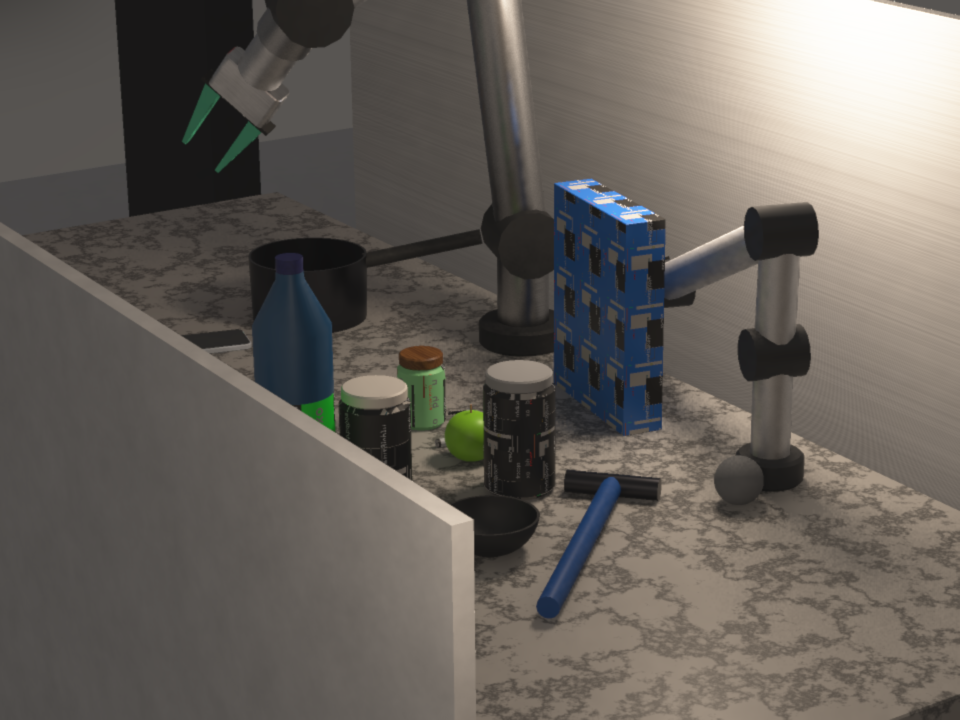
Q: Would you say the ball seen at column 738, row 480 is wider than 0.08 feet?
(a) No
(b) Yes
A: (b) Yes
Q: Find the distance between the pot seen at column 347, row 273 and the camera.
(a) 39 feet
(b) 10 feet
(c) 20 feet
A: (b) 10 feet
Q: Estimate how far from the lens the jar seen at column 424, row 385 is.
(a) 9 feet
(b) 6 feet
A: (a) 9 feet
